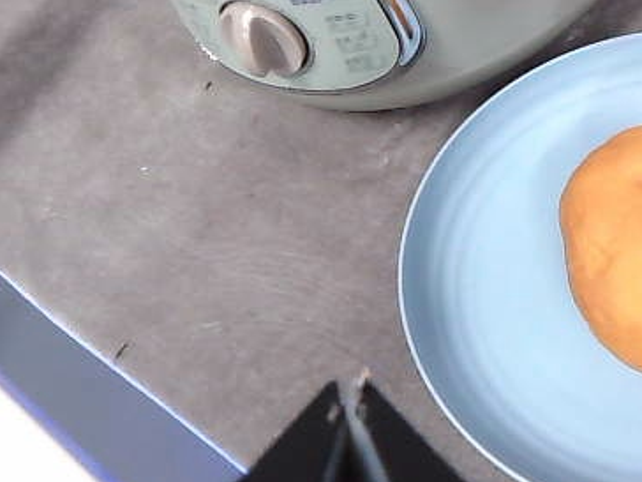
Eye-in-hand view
- Distance, the point at x=251, y=13 to the plate near x=514, y=302?
- 15.9 cm
- What depth would a depth sensor at the camera report for the plate near x=514, y=302?
- 32.7 cm
- Tell me by how much the point at x=94, y=474 is farther from the camera than the point at x=616, y=274.
- 11.2 cm
- Could you check if the point at x=251, y=13 is closer to the camera than 70 cm?
- Yes
